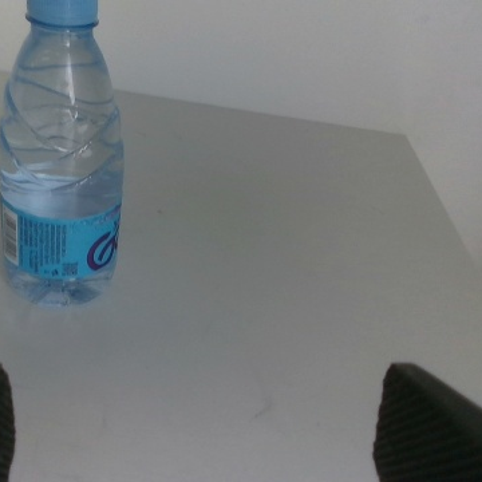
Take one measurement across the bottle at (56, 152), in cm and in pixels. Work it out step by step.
Physical span ≈ 6.3 cm
Edge pixels: (0, 152), (122, 152)
Span in the image = 122 - 0 = 122 px
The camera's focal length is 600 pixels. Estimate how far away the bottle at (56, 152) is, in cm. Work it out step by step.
Distance = focal length * physical span / span in the image = 600 * 6.3 / 122 = 31.0 cm
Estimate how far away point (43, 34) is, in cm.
27.4
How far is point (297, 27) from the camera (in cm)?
58.9
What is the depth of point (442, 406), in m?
0.095
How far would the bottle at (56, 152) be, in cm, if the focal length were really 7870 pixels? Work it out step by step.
Distance = focal length * physical span / span in the image = 7870 * 6.3 / 122 = 406.4 cm
